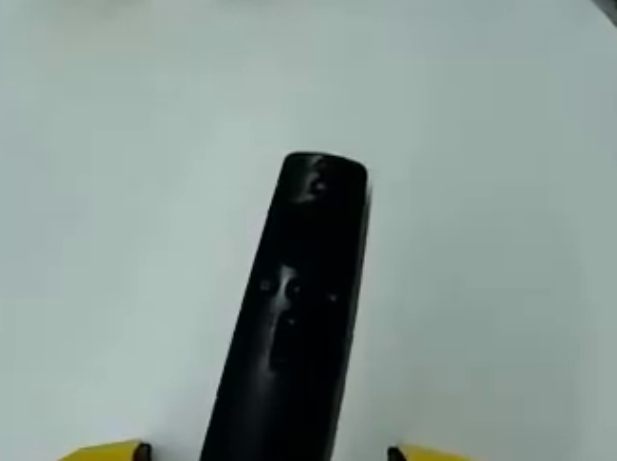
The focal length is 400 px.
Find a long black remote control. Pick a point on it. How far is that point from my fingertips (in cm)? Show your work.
Where the fingertips would meet: pixel (268, 401), depth ≈ 12.4 cm
Long black remote control: pixel (268, 441), depth ≈ 11.6 cm
Forward = object depth - fingertip depth = 11.6 - 12.4 = -0.8 cm
Right of the fingertips ≈ 0.0 cm
Down from the fingertips ≈ 1.1 cm
Total distance = √(forward² + right² + down²) = √((-0.8)² + 0.0² + 1.1²) = 1.4 cm
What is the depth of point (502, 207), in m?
0.176
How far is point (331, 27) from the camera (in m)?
0.257
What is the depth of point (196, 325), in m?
0.147
